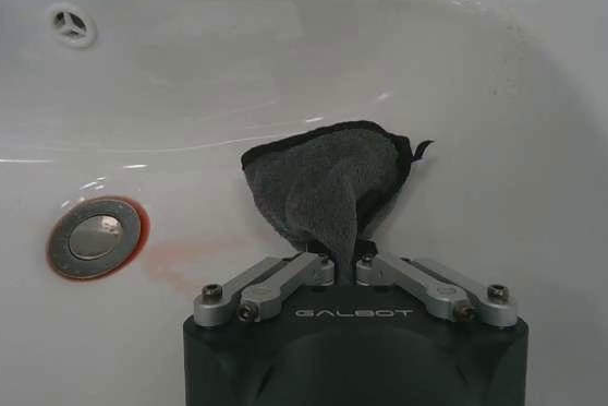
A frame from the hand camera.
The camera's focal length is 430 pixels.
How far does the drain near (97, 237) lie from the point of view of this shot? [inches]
10.9 inches.

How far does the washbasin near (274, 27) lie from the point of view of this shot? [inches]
9.6 inches.

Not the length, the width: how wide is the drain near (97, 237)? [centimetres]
6.0 centimetres.

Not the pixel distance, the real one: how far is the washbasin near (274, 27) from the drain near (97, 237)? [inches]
7.0 inches.

